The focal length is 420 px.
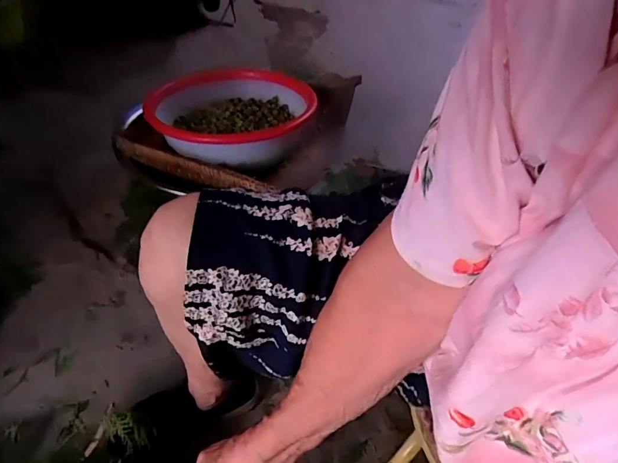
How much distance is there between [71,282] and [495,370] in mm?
802

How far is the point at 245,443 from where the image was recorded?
1.177ft

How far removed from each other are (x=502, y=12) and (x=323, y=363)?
25.4 cm

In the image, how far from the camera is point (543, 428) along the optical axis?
23.7 centimetres

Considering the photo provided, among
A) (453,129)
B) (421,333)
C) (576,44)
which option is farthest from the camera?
(421,333)

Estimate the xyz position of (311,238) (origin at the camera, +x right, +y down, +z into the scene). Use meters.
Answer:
(0.001, 0.006, 0.344)

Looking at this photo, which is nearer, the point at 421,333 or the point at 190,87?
the point at 421,333

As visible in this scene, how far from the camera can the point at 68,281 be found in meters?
0.789

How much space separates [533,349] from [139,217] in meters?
0.858

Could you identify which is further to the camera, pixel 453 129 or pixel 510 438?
pixel 510 438

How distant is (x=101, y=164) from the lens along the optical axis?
905mm

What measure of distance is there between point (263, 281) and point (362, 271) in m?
0.084

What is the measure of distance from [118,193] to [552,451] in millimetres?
928

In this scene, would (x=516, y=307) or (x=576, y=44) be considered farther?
(x=516, y=307)

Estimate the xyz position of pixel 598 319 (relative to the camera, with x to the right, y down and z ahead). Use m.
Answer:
(0.123, 0.038, 0.189)

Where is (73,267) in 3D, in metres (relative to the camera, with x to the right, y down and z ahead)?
(-0.477, 0.073, 0.809)

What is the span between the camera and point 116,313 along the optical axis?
761mm

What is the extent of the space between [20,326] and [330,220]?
669 mm

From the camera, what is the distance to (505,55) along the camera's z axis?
19.1 cm

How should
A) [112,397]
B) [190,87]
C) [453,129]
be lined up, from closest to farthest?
[453,129] → [112,397] → [190,87]

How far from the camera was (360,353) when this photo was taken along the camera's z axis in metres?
0.313

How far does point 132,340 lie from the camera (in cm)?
73.2

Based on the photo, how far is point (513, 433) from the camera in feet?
0.839
